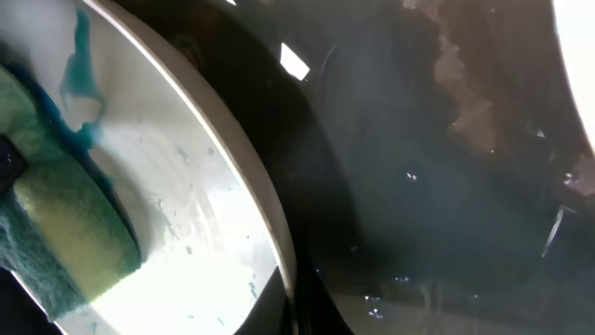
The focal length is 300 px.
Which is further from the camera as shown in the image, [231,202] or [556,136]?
[231,202]

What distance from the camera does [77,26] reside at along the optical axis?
96 millimetres

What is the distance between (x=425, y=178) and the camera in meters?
0.073

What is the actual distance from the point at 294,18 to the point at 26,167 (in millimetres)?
113

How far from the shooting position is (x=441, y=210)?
74 millimetres

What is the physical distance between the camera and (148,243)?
0.421 ft

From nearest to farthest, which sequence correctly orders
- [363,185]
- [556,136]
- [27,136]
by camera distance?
[556,136]
[363,185]
[27,136]

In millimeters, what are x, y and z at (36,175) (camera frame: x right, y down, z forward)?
(-96, 3, 112)

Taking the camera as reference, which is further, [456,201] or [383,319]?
[383,319]

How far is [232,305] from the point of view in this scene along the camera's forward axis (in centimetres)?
11.8

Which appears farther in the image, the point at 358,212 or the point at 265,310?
the point at 358,212

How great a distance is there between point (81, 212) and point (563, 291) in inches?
6.07

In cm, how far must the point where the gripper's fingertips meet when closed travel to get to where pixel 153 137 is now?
6.5

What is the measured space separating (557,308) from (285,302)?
0.211 feet

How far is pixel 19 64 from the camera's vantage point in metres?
0.115

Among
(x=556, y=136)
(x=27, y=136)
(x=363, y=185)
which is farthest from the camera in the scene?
(x=27, y=136)

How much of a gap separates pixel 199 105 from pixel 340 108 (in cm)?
3.5

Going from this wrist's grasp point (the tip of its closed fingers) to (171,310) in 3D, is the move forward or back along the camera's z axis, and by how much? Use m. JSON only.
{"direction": "forward", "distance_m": 0.045}

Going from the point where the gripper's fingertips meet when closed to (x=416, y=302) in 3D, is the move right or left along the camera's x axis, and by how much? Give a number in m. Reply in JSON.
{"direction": "right", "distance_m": 0.036}

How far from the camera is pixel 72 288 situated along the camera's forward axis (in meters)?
0.122

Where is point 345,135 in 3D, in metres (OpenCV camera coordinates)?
(0.013, -0.008, 0.077)

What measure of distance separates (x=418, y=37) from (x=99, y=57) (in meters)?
0.097

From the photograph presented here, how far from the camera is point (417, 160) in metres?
0.072

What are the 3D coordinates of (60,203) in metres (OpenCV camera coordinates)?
(-0.089, 0.014, 0.114)

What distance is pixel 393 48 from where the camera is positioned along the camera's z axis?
0.065 metres

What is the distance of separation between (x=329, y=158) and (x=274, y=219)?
0.022 m

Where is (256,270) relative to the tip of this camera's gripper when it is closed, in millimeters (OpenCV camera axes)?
(-13, 1, 9)
